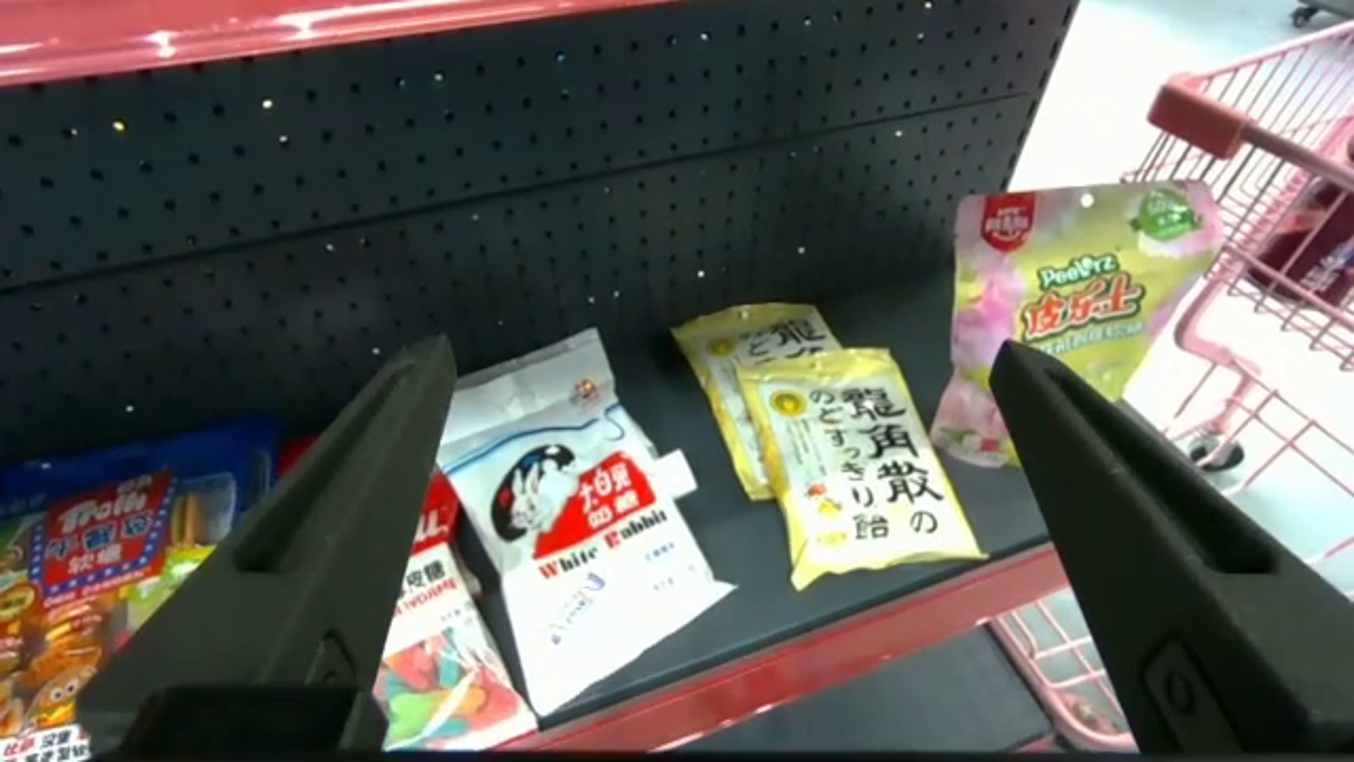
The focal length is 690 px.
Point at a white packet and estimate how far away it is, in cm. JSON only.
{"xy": [546, 451], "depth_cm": 46.8}
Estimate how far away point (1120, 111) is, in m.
2.325
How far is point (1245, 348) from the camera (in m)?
0.892
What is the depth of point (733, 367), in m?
0.561
